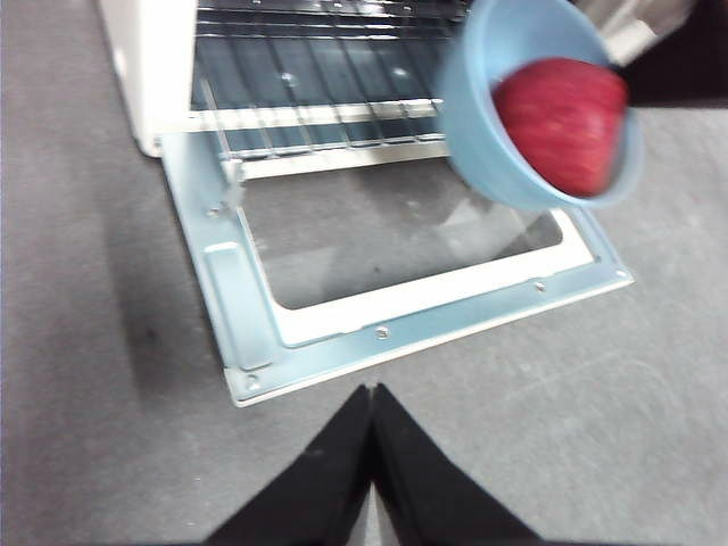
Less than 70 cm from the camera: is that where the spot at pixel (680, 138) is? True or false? True.
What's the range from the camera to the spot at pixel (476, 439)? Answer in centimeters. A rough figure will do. 32 cm.
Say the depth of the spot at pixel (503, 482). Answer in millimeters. 316 mm.
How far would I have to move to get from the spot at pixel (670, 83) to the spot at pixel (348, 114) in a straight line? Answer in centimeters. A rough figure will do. 19 cm.
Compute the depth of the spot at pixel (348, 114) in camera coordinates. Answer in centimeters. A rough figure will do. 35 cm.
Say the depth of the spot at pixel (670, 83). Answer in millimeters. 254 mm.
